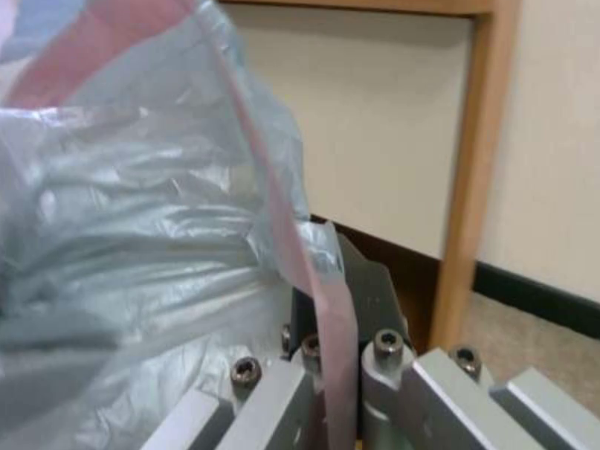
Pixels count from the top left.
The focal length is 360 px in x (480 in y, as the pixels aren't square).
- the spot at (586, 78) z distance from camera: 49.2 cm
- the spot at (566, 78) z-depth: 50.4 cm
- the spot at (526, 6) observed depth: 49.7 cm
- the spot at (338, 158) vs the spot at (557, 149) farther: the spot at (557, 149)
